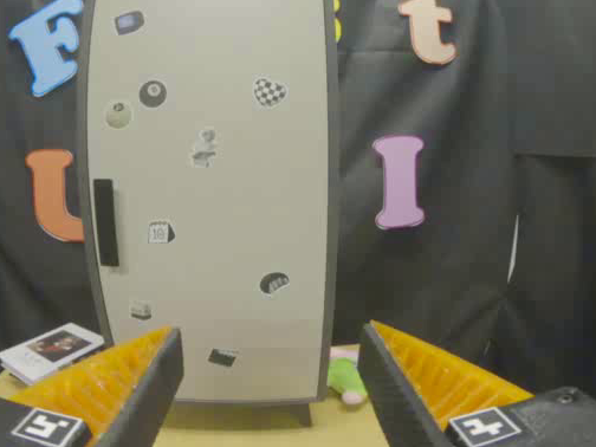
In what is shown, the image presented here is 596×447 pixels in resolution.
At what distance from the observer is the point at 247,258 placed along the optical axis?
59.1 centimetres

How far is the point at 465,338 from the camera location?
131.1cm

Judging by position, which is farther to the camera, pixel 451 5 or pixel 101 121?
pixel 451 5

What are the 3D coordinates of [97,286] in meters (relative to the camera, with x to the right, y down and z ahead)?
(-0.331, 0.131, 0.570)

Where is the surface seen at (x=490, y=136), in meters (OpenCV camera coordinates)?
(0.669, -0.319, 1.160)

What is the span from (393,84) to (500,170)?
1.673ft

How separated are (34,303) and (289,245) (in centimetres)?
110.5

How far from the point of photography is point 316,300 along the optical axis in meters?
0.62

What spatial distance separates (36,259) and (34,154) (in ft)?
1.36

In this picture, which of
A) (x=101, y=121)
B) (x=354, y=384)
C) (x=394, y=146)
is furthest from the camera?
(x=394, y=146)

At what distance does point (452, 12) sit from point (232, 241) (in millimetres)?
1216

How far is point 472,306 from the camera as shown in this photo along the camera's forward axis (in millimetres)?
1284

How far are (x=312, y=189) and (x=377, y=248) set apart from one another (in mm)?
788

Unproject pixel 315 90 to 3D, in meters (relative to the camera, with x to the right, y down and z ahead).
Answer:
(0.029, -0.229, 0.544)

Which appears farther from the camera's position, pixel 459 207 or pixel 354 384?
pixel 459 207

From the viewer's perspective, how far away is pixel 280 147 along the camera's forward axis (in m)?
0.56

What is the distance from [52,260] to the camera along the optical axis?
1090 millimetres

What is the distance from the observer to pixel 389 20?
1097 millimetres

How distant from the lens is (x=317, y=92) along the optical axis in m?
0.55

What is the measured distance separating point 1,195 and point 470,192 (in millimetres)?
1619

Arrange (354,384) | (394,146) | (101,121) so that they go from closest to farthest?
(101,121) → (354,384) → (394,146)

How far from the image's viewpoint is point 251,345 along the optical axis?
2.068ft

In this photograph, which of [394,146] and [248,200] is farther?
[394,146]
